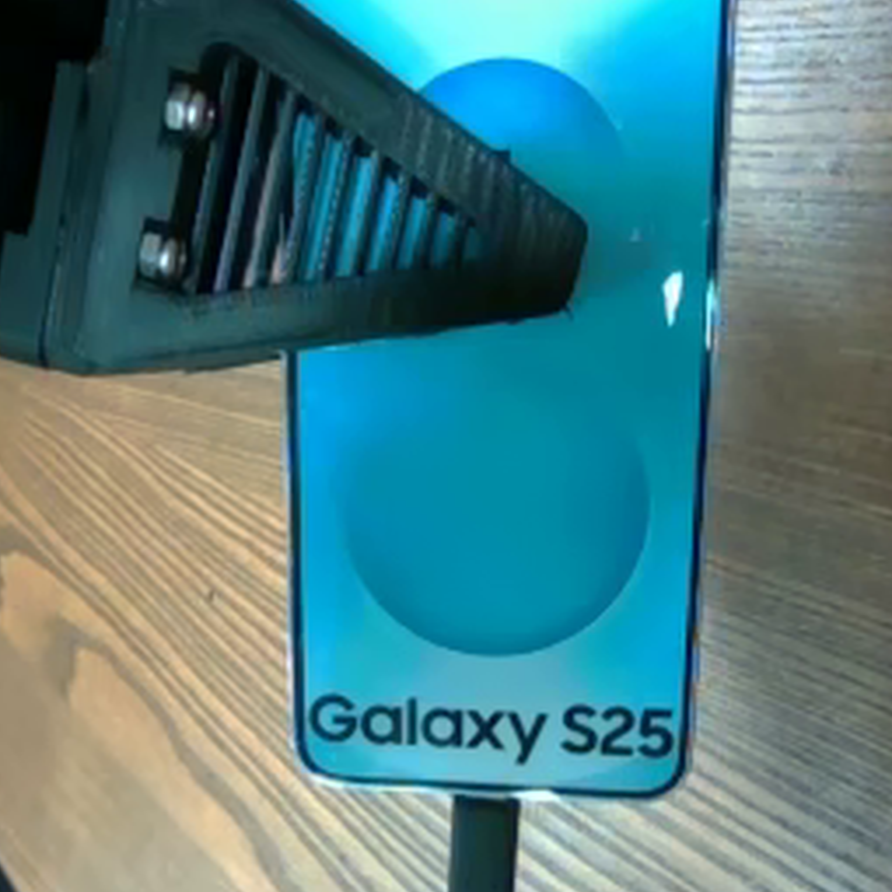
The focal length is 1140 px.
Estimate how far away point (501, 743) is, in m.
0.20
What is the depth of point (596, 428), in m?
0.18
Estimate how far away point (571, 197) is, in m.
0.17
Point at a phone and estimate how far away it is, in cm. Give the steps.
Pixel: (498, 442)
Edges: (291, 386), (707, 394)
Size in the image = √((707 - 291)² + (394 - 386)²) = 416 px
Actual size ≈ 6.8 cm
Distance = focal length · actual size / size in the image = 1140 · 6.8 / 416 = 18.6 cm
